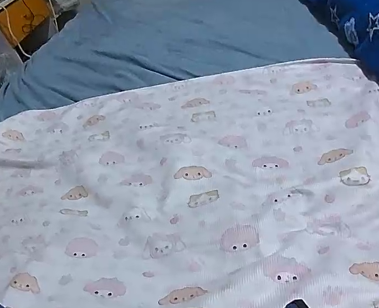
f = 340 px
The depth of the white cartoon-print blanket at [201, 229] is thirty centimetres.
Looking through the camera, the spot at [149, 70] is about sixty centimetres away.
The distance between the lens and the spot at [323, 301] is twenty-one centimetres.
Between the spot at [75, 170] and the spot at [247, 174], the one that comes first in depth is the spot at [247, 174].
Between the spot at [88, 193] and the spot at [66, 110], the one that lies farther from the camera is the spot at [66, 110].
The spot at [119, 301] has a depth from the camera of twenty-five centimetres.
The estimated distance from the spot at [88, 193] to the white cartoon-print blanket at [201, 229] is sixteen centimetres.
